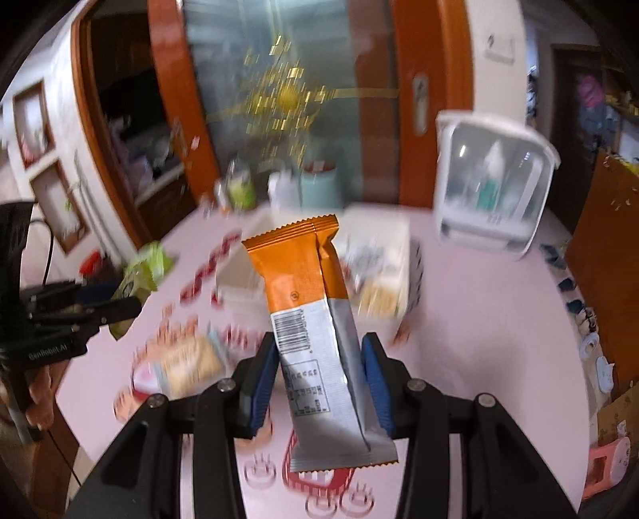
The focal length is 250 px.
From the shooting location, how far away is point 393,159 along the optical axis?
0.604 meters

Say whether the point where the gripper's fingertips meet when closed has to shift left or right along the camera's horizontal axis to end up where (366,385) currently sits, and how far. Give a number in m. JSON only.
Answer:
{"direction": "right", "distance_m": 0.018}

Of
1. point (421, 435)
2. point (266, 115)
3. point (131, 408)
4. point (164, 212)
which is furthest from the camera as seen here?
point (164, 212)

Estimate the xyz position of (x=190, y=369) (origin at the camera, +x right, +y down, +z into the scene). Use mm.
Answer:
(-203, 149, 324)

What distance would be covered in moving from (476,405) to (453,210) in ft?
1.539

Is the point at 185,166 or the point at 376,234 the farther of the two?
the point at 185,166

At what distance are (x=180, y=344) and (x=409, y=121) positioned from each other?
0.723m

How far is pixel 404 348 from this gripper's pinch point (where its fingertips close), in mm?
269

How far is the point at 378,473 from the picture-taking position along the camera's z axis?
0.223 m

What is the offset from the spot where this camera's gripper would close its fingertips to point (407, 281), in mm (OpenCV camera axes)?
(124, -27, 207)

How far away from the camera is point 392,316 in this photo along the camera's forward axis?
294 mm

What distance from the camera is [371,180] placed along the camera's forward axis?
0.674 meters

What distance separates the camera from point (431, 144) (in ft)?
1.695

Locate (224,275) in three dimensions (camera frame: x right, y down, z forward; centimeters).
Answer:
(-17.1, 0.1, 41.3)

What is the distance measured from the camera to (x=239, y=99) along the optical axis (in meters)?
0.566

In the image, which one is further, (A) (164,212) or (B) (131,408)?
(A) (164,212)

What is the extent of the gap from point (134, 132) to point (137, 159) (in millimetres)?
508

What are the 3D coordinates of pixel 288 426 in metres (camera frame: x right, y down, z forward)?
(-0.043, 0.206, 0.285)

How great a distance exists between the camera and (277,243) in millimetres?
119

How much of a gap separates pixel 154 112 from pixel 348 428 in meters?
2.473

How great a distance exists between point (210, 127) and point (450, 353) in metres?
0.889

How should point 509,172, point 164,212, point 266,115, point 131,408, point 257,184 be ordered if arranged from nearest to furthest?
point 131,408 → point 509,172 → point 266,115 → point 257,184 → point 164,212

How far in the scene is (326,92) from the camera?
1.687 ft

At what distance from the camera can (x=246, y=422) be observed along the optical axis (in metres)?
0.063

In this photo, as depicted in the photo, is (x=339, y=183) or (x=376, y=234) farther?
(x=339, y=183)

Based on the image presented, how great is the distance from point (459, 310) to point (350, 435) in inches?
15.00

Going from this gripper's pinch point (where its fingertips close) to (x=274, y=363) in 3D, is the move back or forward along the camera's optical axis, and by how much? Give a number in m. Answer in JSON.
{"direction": "back", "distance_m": 0.031}
